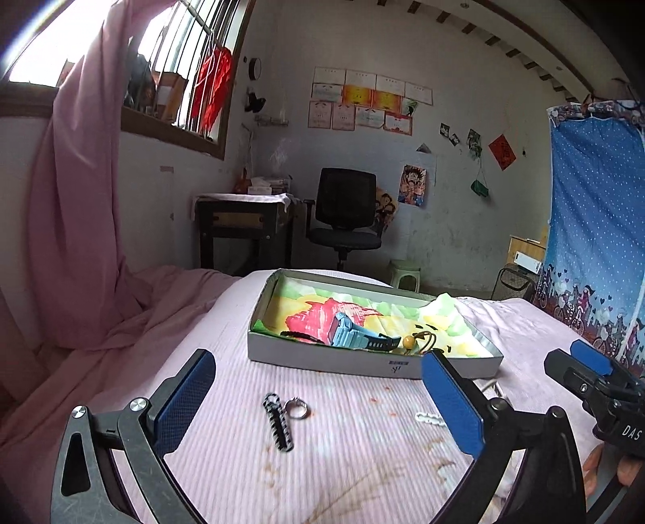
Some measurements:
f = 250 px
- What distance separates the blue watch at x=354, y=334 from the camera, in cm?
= 27.5
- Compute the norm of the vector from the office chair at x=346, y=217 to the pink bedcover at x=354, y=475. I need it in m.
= 1.879
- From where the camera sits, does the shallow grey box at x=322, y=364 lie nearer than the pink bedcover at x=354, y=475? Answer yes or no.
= No
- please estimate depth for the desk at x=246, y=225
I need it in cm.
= 103.5
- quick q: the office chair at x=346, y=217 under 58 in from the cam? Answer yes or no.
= No
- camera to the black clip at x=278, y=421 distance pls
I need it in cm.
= 17.6
